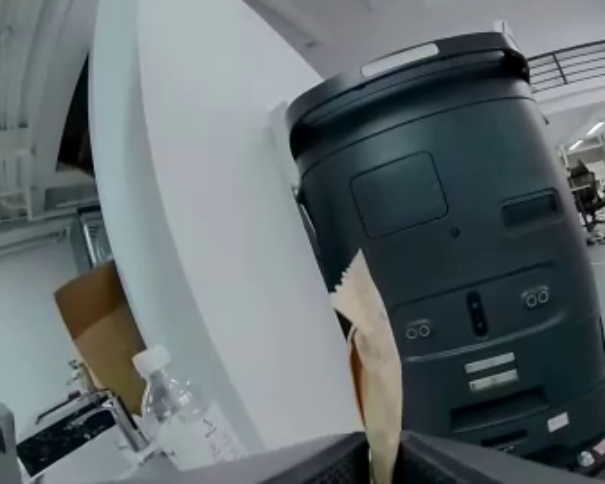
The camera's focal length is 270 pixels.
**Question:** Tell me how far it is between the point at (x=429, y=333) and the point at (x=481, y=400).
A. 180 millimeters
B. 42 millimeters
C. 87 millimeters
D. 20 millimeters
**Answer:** A

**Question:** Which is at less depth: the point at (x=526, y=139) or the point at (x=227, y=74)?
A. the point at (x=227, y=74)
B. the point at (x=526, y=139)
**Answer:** B

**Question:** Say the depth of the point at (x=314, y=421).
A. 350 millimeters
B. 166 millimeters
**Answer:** A

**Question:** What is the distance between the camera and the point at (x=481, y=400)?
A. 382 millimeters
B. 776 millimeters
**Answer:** A

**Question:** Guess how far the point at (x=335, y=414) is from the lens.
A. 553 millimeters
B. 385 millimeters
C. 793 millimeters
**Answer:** B

